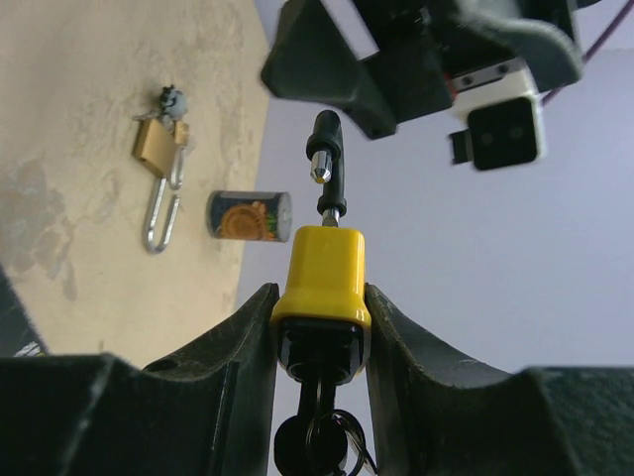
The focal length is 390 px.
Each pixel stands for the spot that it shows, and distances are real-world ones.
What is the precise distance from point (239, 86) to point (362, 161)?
0.844 feet

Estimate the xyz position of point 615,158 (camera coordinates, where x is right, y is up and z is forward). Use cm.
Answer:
(52.1, 15.4, 68.9)

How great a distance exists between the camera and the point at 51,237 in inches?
11.77

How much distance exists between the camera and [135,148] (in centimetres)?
39.4

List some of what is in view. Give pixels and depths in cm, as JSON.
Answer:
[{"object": "black-headed key", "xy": [315, 436], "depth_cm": 10.3}, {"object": "yellow padlock", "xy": [319, 278], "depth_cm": 11.2}]

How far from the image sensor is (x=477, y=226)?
2.222ft

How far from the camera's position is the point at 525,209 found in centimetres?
67.8

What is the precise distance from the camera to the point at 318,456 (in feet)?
0.332

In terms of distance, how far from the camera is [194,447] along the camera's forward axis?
0.190 ft

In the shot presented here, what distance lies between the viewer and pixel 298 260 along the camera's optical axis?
4.59 inches

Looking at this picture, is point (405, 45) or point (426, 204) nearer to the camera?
point (405, 45)

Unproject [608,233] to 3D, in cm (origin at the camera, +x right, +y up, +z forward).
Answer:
(47.9, 1.8, 65.0)

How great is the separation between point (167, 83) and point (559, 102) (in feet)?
2.288

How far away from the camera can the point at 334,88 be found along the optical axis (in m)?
0.200

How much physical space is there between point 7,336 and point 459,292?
590 millimetres

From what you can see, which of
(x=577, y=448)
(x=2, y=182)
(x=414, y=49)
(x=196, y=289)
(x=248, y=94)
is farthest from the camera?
(x=248, y=94)

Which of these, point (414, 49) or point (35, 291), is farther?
point (35, 291)

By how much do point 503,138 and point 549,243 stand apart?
488 mm
